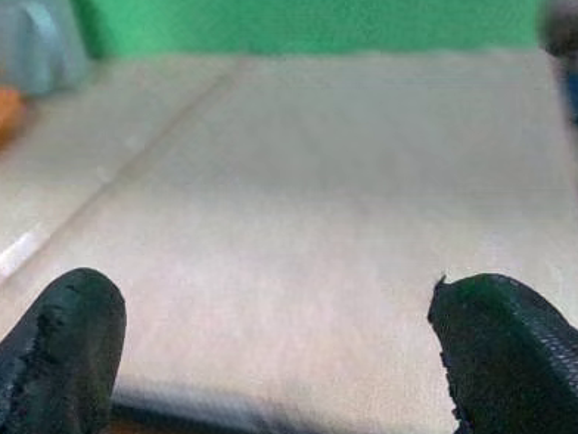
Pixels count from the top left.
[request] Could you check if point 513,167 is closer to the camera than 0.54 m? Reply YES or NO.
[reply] YES
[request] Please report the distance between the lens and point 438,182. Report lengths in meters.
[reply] 0.297 m
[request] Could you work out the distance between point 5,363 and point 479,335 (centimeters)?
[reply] 6.2 cm
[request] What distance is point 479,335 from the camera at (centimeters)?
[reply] 8.5 cm
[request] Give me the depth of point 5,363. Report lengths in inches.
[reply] 2.6 in
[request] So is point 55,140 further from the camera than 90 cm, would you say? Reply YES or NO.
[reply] NO
